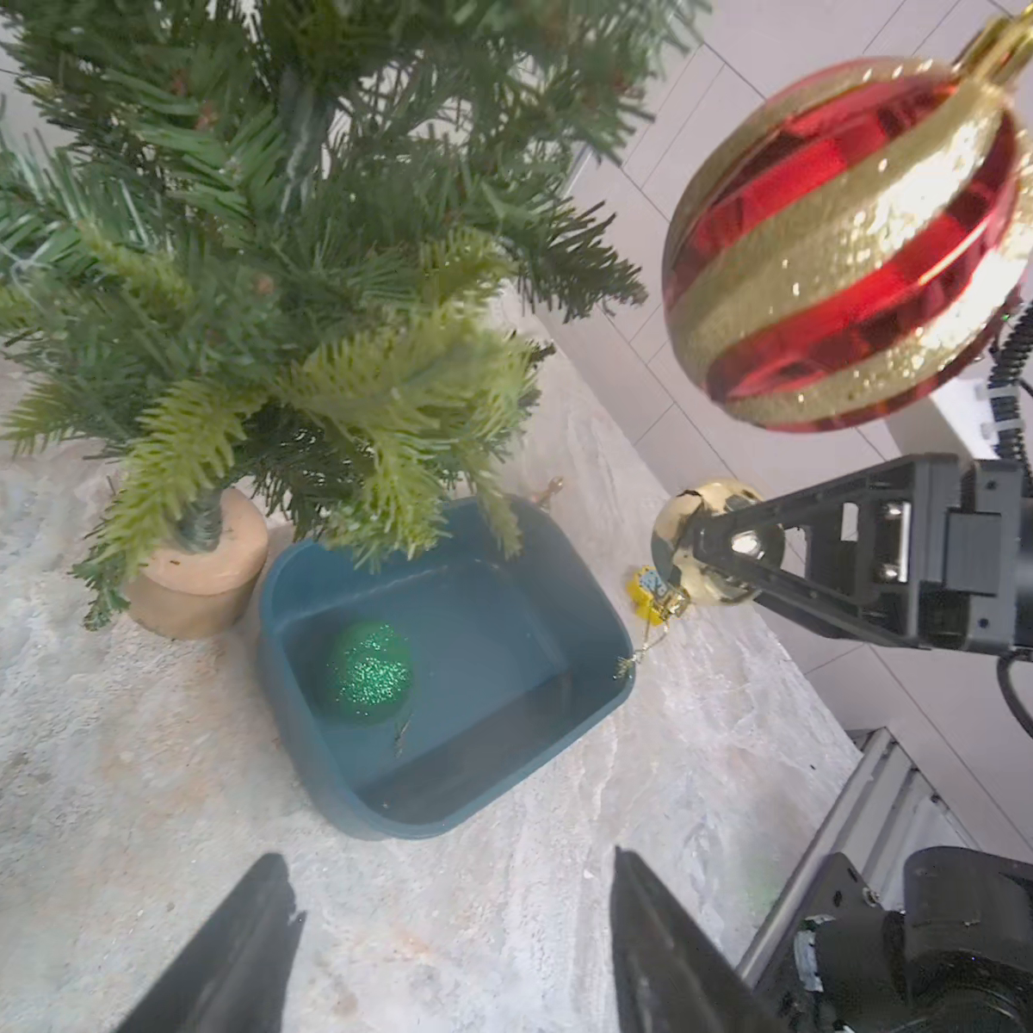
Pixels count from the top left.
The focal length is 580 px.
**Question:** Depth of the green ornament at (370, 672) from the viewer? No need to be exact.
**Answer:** around 34 cm

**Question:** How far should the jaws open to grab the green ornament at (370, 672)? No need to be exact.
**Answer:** around 5 cm

